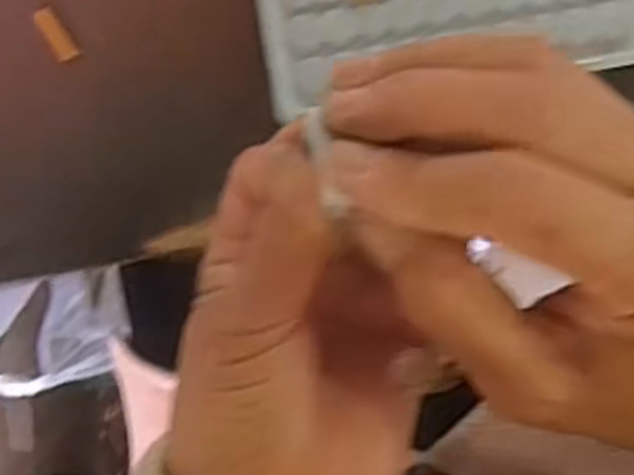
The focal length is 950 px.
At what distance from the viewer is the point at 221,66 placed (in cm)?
35.9

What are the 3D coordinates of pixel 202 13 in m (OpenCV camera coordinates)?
(-0.044, -0.085, 0.358)

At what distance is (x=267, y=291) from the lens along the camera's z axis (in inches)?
9.86

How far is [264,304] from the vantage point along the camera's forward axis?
25.1cm

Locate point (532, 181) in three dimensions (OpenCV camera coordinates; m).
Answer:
(0.047, -0.012, 0.210)

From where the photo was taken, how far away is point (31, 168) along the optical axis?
1.193ft

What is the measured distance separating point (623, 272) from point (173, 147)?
0.649 ft

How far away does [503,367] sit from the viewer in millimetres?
230

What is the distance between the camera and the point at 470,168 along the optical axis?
215 mm

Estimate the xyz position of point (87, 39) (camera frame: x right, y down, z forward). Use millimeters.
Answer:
(-87, -75, 356)

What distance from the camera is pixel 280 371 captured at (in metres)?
0.255

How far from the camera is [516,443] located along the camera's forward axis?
39.0cm

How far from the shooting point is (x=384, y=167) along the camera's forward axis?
0.740ft
